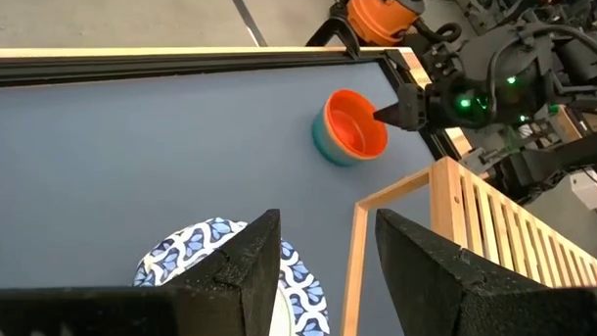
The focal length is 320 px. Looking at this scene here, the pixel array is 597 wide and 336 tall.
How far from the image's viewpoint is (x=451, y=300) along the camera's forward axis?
0.063m

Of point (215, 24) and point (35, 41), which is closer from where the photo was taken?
point (35, 41)

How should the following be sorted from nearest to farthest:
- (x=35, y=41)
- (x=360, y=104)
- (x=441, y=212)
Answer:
1. (x=441, y=212)
2. (x=360, y=104)
3. (x=35, y=41)

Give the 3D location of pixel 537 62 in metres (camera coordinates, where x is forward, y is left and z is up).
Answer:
(0.316, -0.242, 0.107)

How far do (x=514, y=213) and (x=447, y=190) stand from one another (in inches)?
5.23

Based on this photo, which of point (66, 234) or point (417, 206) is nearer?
point (66, 234)

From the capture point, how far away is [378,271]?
18.18 inches

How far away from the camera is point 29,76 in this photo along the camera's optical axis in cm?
32.3

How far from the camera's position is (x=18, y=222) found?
0.275 metres

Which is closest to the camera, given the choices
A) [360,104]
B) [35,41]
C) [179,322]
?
[179,322]

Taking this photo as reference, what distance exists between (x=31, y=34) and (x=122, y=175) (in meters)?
1.293

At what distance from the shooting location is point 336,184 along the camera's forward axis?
497mm

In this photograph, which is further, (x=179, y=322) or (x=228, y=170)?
(x=228, y=170)

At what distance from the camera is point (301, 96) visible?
21.31 inches

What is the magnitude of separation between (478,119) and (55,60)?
489 millimetres

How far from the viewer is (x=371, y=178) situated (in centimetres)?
54.7

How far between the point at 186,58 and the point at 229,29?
1515mm

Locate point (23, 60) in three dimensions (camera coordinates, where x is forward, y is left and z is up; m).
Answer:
(0.320, 0.278, 0.109)

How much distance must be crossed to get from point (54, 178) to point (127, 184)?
0.063 m

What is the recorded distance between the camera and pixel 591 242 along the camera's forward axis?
295.4 centimetres

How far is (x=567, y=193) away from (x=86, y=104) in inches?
162.59

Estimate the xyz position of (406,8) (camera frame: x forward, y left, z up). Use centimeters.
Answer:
(220.2, -75.7, 111.6)

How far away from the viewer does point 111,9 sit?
1429 millimetres
